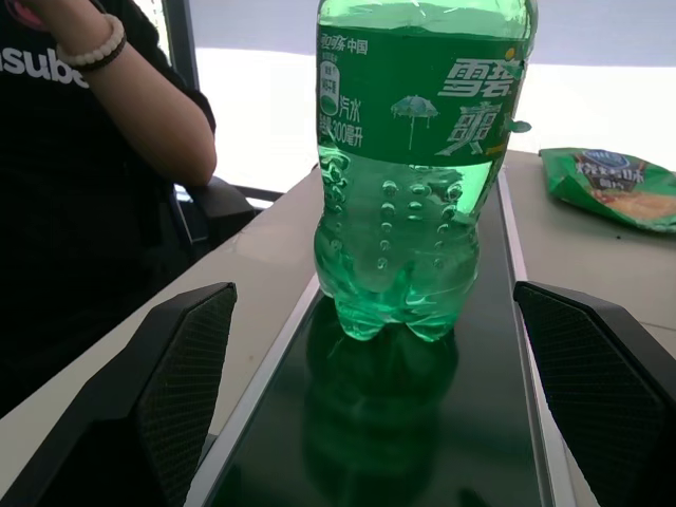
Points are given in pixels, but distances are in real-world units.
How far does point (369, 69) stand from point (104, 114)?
0.550m

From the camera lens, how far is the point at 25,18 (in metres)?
0.454

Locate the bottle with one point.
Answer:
[415, 180]

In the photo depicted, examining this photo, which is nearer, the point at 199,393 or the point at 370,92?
the point at 199,393

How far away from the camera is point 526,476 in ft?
0.366

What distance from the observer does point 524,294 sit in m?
0.099

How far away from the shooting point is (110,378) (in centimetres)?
6.2

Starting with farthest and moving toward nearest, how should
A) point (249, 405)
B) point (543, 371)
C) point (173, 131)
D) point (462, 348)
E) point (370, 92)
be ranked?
point (173, 131) > point (462, 348) > point (249, 405) > point (370, 92) > point (543, 371)

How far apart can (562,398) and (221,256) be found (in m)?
0.290

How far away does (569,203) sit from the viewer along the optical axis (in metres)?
0.434

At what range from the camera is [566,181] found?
0.400 metres

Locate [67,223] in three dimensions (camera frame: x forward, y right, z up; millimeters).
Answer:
(525, -344, 40)

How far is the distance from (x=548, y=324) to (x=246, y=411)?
0.299ft

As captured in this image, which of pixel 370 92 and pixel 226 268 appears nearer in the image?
pixel 370 92

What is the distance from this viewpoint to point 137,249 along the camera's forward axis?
2.066 feet

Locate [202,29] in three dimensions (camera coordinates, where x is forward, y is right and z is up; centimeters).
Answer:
(92.2, -30.3, 50.6)

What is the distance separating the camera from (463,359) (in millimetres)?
155

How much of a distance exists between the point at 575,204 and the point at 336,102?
37.4cm
